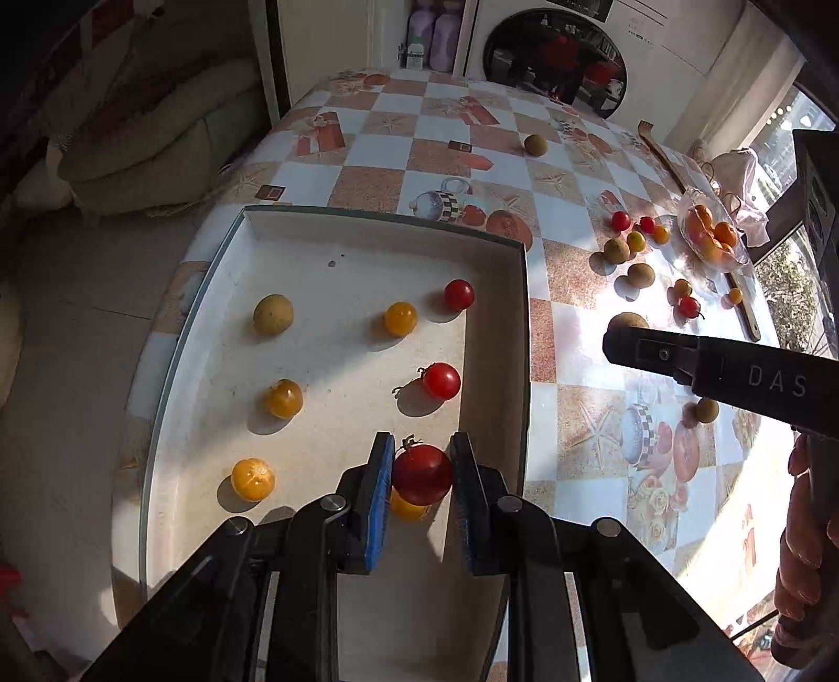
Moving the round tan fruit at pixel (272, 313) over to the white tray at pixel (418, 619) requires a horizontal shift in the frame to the right.
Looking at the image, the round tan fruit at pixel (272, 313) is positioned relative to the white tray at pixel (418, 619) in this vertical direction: up.
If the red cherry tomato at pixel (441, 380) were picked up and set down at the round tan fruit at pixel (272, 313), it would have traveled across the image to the left.
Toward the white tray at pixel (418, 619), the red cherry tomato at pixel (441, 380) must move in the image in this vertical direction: down.
